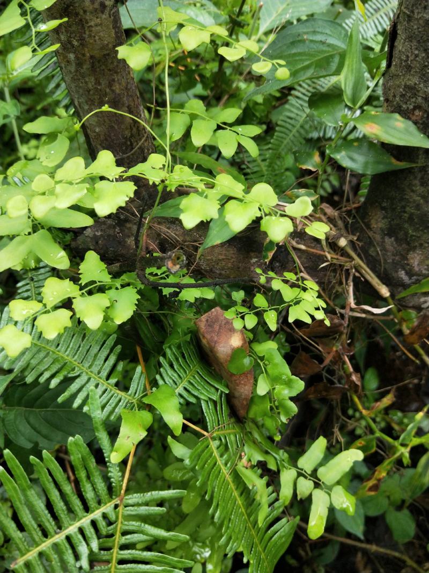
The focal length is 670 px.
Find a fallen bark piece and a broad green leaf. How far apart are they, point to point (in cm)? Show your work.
Fallen bark piece: at (221, 353), depth: about 57.2 cm
Broad green leaf: at (353, 70), depth: about 57.0 cm
Difference in the image plane: about 26.6 cm
Depth difference = 57.2 - 57.0 = 0.2 cm
Distance = sqrt(difference in the image plane^2 + depth difference^2) = sqrt(26.6^2 + 0.2^2) = 26.6 cm
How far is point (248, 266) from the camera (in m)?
0.628
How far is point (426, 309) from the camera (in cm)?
65.4
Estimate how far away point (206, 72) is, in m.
0.757
